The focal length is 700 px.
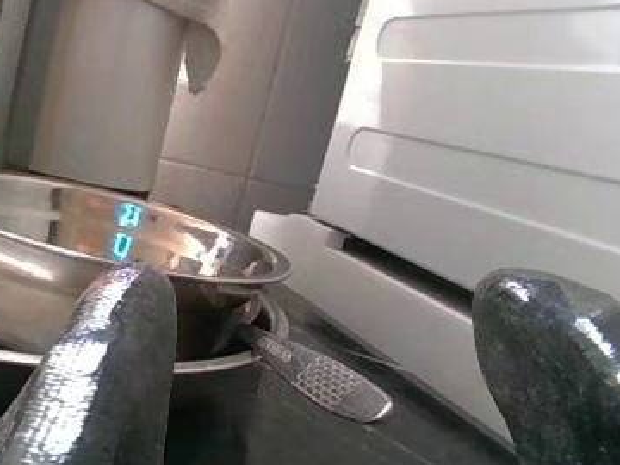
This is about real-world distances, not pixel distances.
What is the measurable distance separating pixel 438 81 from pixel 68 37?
0.26m

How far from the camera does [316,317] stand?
423mm

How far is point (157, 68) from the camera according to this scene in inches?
19.92

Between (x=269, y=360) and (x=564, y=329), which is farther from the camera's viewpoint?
(x=269, y=360)

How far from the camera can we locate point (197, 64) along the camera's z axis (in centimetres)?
50.5

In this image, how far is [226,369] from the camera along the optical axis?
0.644 feet

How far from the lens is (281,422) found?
260 mm

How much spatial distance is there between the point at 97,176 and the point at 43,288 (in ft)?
0.99

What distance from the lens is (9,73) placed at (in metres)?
0.35

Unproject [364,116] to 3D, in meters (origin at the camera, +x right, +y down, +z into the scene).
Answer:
(0.041, -0.090, 0.534)

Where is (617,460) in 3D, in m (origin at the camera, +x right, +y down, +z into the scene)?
(0.030, 0.022, 0.068)

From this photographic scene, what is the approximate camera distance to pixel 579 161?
0.37 meters

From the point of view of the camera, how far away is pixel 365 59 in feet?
1.80

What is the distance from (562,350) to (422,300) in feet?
1.17

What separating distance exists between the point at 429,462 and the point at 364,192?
0.897ft

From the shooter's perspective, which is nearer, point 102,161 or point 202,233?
point 202,233

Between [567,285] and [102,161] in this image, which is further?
[102,161]

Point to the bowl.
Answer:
[88,252]
